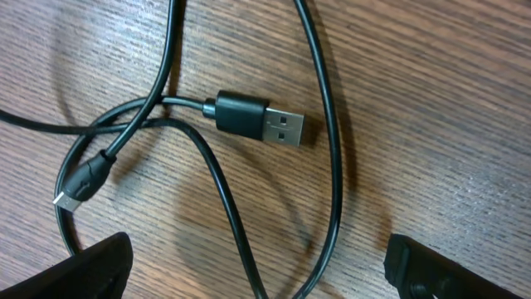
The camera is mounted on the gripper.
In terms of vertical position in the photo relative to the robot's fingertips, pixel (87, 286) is further down.
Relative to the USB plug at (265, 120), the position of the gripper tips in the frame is lower.
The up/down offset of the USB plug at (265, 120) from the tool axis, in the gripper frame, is 4.3 cm up.
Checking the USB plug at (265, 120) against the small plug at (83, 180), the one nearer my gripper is the USB plug.
